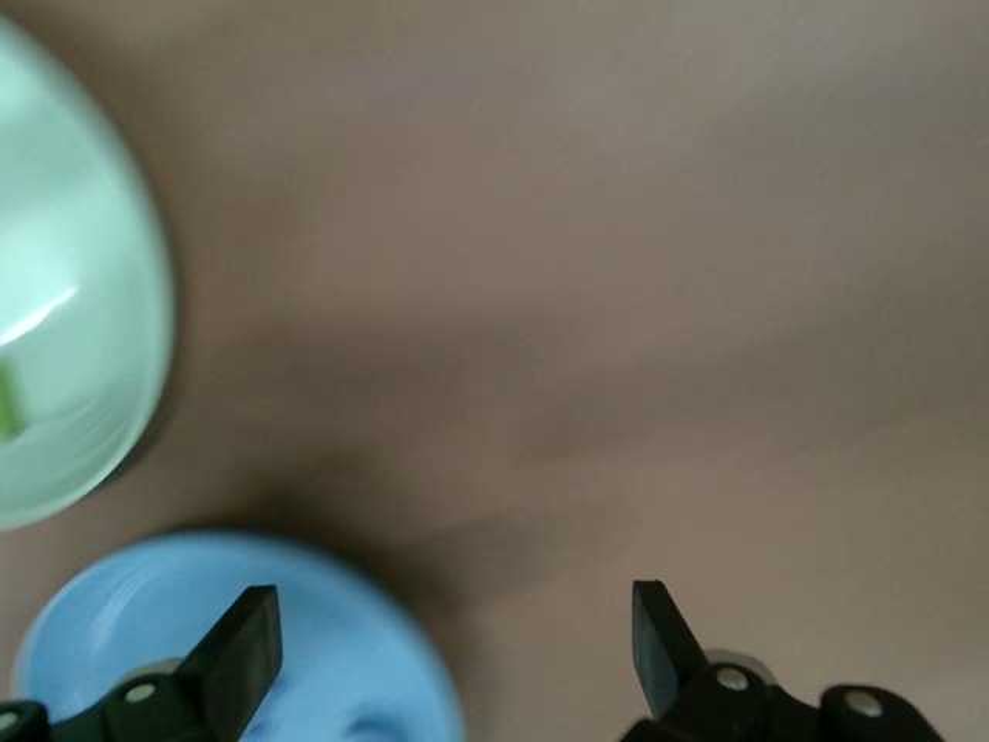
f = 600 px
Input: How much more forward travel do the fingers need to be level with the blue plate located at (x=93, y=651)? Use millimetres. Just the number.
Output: 99
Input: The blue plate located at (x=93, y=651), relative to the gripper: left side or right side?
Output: left
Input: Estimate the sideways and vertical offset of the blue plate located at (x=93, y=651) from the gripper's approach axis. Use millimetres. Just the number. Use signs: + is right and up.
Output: (-173, -79)
